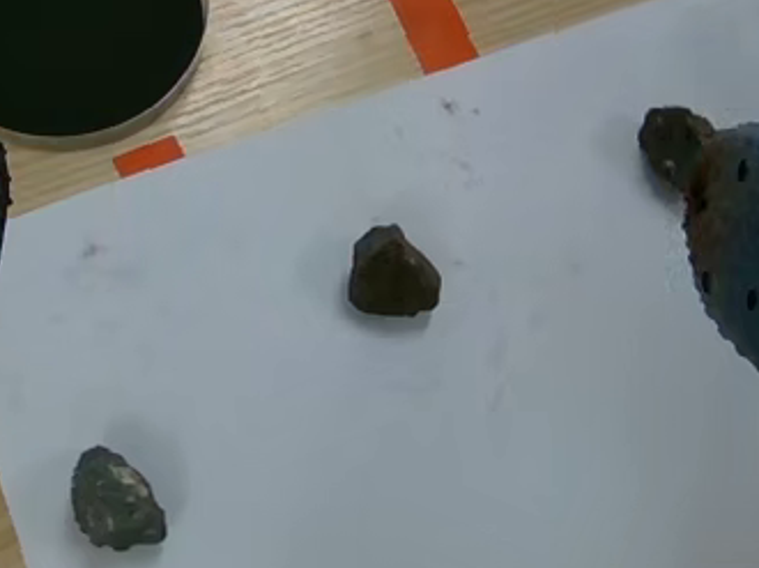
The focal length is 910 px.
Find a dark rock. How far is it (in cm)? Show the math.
Position in the image: (118, 513)
Edges: (85, 453), (134, 544)
Size in the image = √((134 - 85)² + (544 - 453)²) = 103 px
Physical size ≈ 2.6 cm
Distance = focal length × physical size / size in the image = 910 × 2.6 / 103 = 23.0 cm
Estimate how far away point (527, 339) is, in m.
0.27
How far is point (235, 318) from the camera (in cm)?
26.0
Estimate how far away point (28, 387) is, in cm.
24.7
